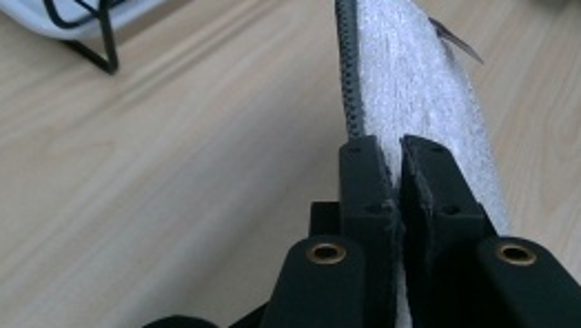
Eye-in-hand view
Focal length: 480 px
Point (207, 56) to point (382, 196), how far? Use centimeters. Round it. Number only. -> 17
Less than 25 cm between the lens and point (378, 107)? -> yes
Who's closer to the camera, point (382, 196) or point (207, 56)? -> point (382, 196)
Judge whether point (198, 229) lies more than 8 cm away from the camera. -> yes
How far is point (105, 118) from where the picture was taken? Use centimeters. Round it. Number only. -> 20
Need depth of point (404, 72) from the camera. Use centimeters. Round it. Number only. -> 14
What is the direct line distance between point (198, 229) and point (437, 207)? Use centimeters. Round it. Number only. -> 12
